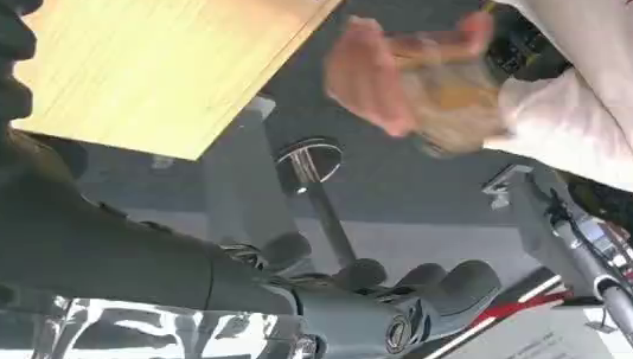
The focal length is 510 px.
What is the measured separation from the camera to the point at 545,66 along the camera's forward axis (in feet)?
6.40

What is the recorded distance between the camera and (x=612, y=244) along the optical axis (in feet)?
5.56

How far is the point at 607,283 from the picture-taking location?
5.362 ft

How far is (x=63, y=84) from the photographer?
53.6cm
